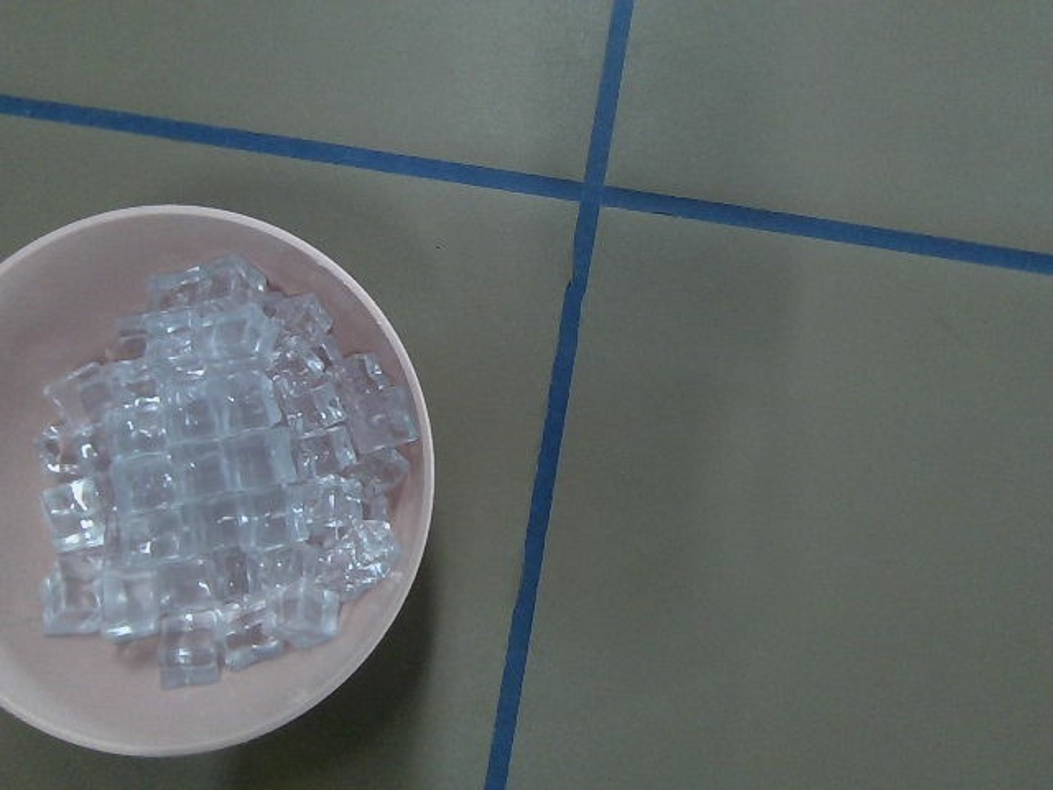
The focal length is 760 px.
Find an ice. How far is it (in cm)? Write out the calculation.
Position in the image: (188, 650)
Edge pixels: (185, 612), (191, 684)
Apparent size = √((191 − 185)² + (684 − 612)²) = 72 px
Physical size ≈ 3.0 cm
Distance = focal length × physical size / apparent size = 760 × 3.0 / 72 = 31.7 cm
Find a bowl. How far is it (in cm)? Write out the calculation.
Position in the image: (86, 690)
Edge pixels: (217, 211), (217, 748)
Apparent size = 748 − 211 = 537 px
Physical size ≈ 19.6 cm
Distance = focal length × physical size / apparent size = 760 × 19.6 / 537 = 27.7 cm
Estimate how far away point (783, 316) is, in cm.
37.6
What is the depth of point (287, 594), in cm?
32.2
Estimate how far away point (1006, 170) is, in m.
0.378
